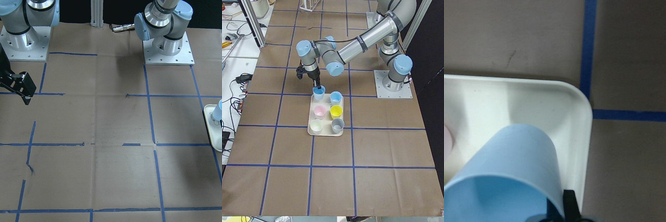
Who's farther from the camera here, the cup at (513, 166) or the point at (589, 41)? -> the point at (589, 41)
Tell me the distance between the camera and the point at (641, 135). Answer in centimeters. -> about 23.8 cm
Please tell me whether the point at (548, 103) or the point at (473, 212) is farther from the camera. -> the point at (548, 103)
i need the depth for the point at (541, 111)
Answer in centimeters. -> about 23.2 cm
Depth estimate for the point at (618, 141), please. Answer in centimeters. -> about 24.1 cm
